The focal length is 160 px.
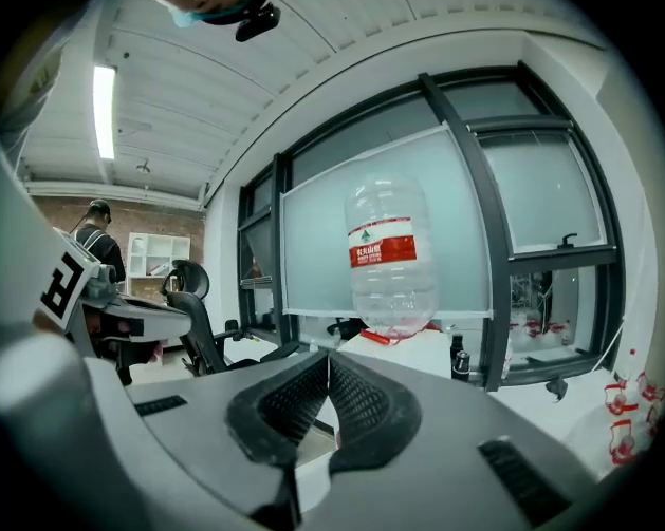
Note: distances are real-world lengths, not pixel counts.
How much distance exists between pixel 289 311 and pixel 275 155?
174.6cm

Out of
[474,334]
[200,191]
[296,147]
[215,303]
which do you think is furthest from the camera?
[200,191]

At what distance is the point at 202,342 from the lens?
440 millimetres

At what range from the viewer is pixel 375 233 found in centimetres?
35.6

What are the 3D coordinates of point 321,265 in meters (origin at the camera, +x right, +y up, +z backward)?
(-0.085, 0.000, -1.278)

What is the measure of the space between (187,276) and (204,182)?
2.670 metres

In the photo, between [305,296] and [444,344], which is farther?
[305,296]

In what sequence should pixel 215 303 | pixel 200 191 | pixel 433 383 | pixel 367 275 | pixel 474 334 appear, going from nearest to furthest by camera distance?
1. pixel 433 383
2. pixel 367 275
3. pixel 474 334
4. pixel 215 303
5. pixel 200 191

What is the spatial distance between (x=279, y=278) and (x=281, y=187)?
983mm

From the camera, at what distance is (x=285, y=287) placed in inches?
59.25

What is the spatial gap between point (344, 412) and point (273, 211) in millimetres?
1712

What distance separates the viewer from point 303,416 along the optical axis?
7.4 cm

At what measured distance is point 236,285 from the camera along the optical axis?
1.945 meters

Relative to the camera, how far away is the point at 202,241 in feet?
7.924

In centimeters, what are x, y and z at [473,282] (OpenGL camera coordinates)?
(75.3, -8.6, -69.9)

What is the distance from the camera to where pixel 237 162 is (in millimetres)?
1678

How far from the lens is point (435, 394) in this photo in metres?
0.051

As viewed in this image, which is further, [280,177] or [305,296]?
[280,177]

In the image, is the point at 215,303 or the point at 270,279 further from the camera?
the point at 215,303

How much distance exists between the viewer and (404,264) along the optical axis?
326mm

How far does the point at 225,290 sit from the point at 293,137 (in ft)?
6.504

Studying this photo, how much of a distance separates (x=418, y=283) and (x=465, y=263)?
0.669 meters

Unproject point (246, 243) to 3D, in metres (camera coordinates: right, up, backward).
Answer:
(-1.171, 0.309, -2.037)
